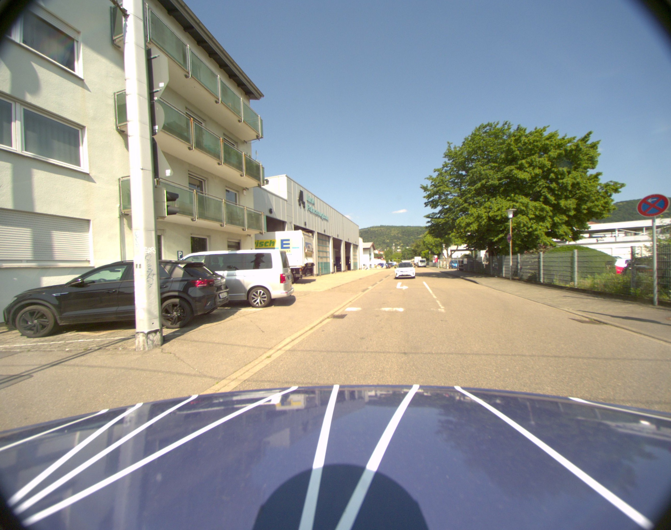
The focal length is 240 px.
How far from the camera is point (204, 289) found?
5.34 meters

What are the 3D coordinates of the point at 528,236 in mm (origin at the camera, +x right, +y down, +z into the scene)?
(12819, -2085, 15765)

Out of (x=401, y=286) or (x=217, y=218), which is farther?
(x=401, y=286)

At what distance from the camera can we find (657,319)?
5.62 metres

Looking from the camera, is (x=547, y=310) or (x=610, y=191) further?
(x=610, y=191)

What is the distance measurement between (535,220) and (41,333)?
2177 centimetres

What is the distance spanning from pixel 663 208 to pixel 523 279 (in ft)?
28.5

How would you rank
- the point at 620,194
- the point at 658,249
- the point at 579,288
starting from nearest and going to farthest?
the point at 658,249, the point at 579,288, the point at 620,194

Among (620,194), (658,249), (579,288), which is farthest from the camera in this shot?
(620,194)

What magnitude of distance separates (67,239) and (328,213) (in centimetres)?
2391

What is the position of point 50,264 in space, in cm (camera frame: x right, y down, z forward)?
(-765, -9, 630)

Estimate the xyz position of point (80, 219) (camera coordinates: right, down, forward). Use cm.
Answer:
(-742, -140, 682)

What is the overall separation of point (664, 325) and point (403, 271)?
16108mm

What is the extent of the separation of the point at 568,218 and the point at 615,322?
16842mm

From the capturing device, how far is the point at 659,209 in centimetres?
608

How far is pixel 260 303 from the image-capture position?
760cm

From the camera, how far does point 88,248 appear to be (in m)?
7.01

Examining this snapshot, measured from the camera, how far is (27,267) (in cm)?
593

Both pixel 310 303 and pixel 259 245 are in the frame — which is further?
pixel 259 245

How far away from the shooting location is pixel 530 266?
13.8 meters

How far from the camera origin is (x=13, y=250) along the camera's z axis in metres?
5.72

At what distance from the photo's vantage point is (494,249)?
20607 mm

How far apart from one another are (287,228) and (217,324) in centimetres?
1368
